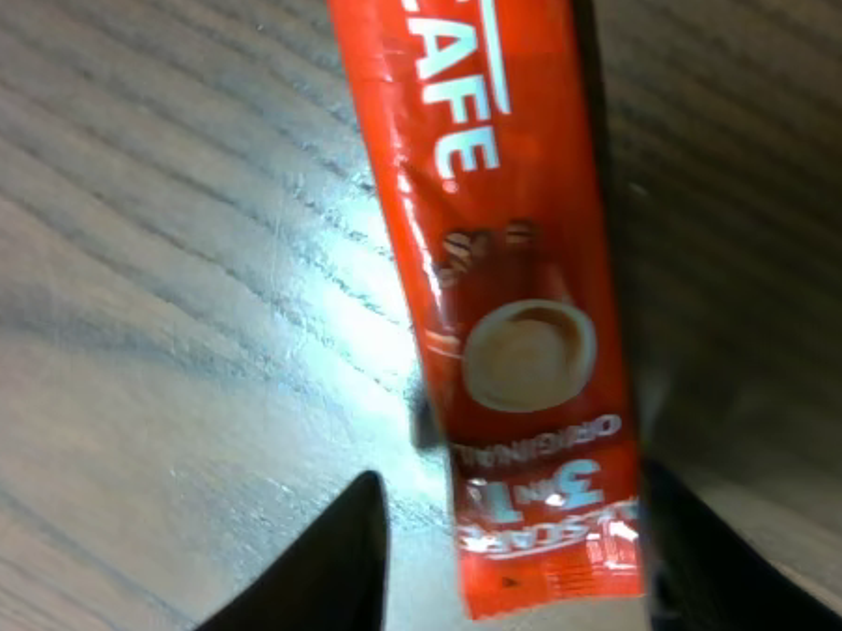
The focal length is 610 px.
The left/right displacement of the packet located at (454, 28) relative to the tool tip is 0.5 centimeters to the left.
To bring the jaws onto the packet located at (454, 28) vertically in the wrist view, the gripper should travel 7.0 centimeters up.
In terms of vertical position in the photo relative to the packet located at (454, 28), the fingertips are further down.
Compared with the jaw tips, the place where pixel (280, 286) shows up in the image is higher.
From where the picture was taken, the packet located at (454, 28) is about 6.8 centimeters away.
